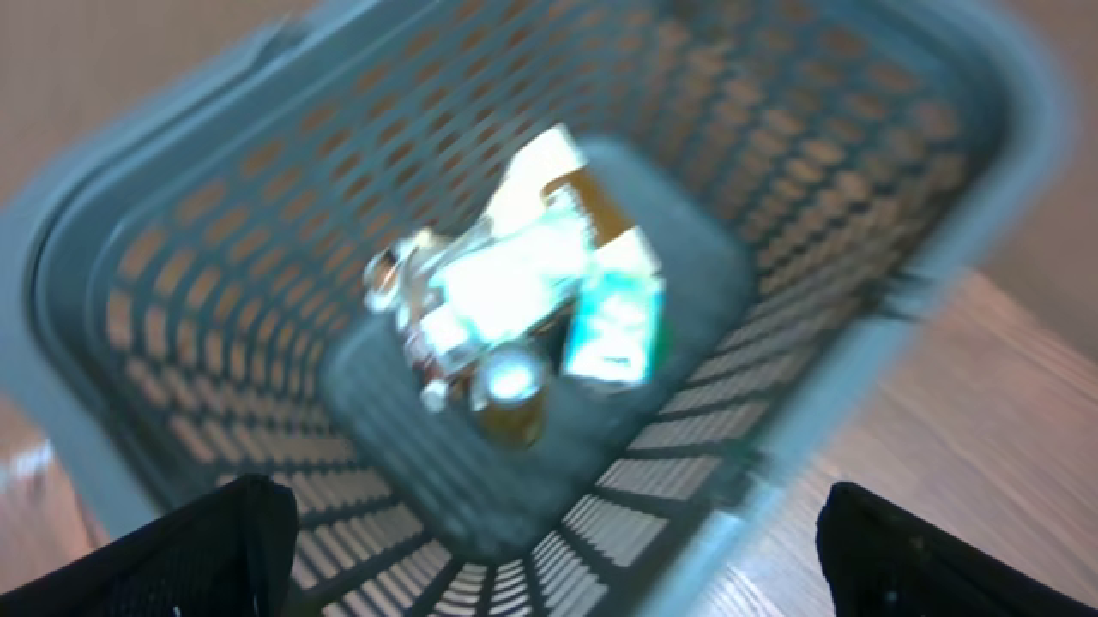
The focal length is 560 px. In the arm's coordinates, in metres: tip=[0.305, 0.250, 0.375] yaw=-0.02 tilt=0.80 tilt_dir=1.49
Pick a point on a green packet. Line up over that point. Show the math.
Green packet: pixel (611, 345)
Spot straight below the gripper: (518, 508)
Error right in the image ≈ 0.056 m
Error up in the image ≈ 0.100 m
Image right, in the arm's axes = (cos(yaw), sin(yaw)) = (cos(-0.02), sin(-0.02)) = (1.000, -0.020)
Image up, in the arm's axes = (-sin(yaw), cos(yaw)) = (0.020, 1.000)
Move = error right · image right + error up · image up = 0.056 · (1.000, -0.020) + 0.100 · (0.020, 1.000) = (0.058, 0.099) m
Target = tip + move = (0.305, 0.250) + (0.058, 0.099) = (0.363, 0.349) m
Distance to move = √(0.058² + 0.099²) = 0.115 m
Already lined up (within 0.02 m)? 0.115 ≥ 0.02, so no
